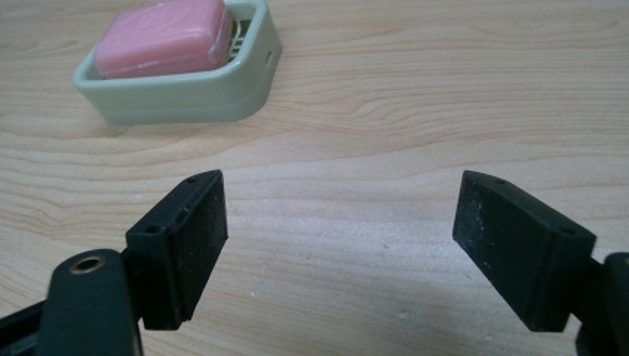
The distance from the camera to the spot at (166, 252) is 6.6 cm.
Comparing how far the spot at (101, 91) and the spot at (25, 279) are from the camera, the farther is the spot at (101, 91).
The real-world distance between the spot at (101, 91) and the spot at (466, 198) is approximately 20.8 cm.
